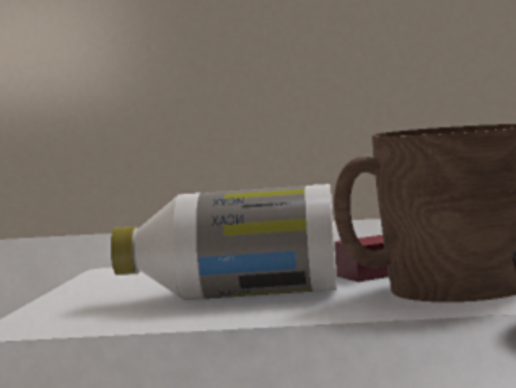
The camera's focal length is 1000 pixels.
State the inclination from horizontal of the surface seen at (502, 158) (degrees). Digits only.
88
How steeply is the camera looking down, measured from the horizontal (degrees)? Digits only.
5
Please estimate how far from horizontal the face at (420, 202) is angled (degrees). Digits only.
87
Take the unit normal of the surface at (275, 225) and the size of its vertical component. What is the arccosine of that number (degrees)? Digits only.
66
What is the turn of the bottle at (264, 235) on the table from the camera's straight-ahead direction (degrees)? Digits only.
85
